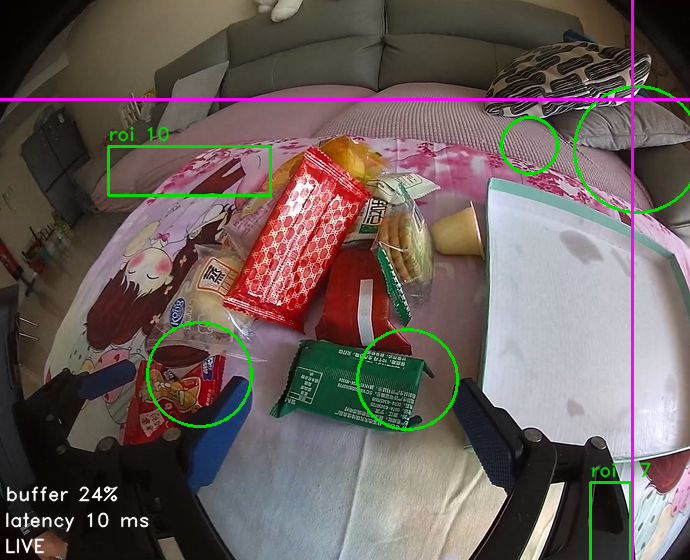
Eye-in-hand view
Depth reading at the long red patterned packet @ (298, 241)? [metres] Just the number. 0.16
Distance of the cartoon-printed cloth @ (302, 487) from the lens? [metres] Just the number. 0.12
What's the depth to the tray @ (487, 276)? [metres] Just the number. 0.15
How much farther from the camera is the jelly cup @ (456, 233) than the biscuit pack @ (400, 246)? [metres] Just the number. 0.03
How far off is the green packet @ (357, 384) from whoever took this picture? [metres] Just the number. 0.13
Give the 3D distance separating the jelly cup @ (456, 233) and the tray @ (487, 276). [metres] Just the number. 0.05
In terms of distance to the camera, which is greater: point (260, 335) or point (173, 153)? point (173, 153)
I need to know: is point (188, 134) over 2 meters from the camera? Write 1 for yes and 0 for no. 0
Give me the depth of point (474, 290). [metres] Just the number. 0.18
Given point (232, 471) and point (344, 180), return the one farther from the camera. point (344, 180)
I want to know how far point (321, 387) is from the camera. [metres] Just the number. 0.13
